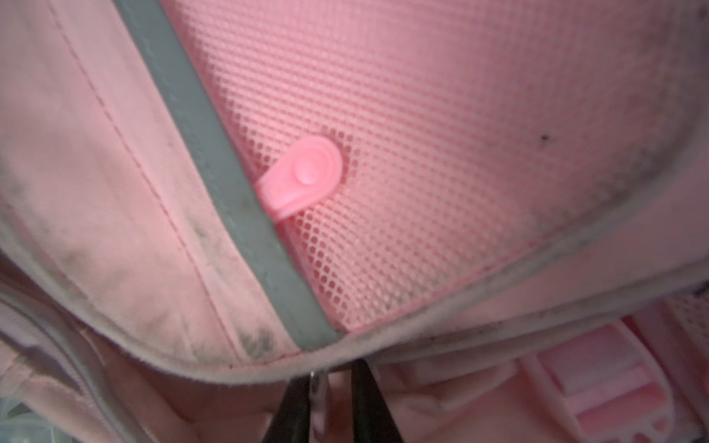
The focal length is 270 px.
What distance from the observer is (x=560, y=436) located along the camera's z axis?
0.333ft

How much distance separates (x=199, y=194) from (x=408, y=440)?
0.106 metres

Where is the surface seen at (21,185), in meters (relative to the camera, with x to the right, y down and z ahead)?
(-0.090, -0.009, 0.064)

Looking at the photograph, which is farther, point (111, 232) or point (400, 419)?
point (400, 419)

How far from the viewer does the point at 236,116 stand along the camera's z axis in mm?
64

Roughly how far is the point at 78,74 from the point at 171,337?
0.071 m

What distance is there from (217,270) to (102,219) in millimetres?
34

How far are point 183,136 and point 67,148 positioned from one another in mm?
35

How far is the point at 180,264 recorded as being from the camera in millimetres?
68

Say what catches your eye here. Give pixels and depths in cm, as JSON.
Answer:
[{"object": "grey strip", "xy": [223, 179], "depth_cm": 6.2}, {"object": "pink buckle", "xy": [598, 388], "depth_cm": 9.6}]

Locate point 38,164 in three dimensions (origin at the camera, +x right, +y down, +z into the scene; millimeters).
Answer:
(-86, -15, 65)

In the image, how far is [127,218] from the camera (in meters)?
0.066

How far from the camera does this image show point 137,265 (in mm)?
67

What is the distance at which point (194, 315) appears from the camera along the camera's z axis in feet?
0.225

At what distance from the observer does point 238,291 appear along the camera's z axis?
2.65 inches

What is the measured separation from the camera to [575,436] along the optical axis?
0.099 metres
